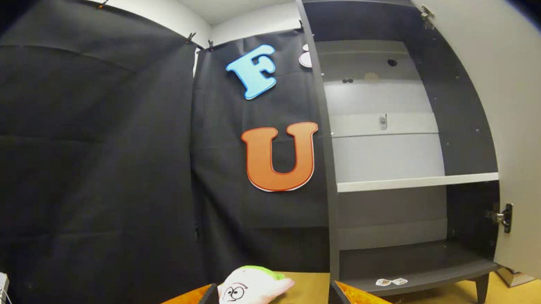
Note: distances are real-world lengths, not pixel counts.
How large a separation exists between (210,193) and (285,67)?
0.737 meters

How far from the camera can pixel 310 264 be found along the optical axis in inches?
28.01

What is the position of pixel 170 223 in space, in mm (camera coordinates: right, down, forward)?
(-411, 311, 792)

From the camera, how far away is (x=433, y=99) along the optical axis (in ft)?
1.783

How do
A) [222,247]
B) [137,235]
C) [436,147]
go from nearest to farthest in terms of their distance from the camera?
1. [436,147]
2. [137,235]
3. [222,247]

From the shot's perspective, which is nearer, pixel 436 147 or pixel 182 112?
pixel 436 147

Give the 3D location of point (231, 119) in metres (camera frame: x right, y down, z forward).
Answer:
(-0.173, -0.170, 0.981)

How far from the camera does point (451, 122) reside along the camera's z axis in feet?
1.499

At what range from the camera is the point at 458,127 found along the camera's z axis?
1.384 ft

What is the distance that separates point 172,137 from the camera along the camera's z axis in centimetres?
89.5

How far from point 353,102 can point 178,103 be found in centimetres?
75.7

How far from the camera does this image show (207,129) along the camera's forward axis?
0.985 metres

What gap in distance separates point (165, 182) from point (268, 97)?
60.1cm

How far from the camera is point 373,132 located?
1.981ft

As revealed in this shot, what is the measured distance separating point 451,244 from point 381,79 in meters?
0.612

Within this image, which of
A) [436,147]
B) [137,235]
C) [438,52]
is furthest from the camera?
[137,235]

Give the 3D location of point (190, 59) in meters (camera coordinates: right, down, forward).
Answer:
(-0.435, -0.590, 1.071)

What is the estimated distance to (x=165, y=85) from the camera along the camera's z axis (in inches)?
36.16

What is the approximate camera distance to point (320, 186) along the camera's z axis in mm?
776

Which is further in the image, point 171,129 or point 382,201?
point 171,129

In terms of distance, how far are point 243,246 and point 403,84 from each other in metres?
0.916

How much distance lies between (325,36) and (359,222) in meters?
0.721
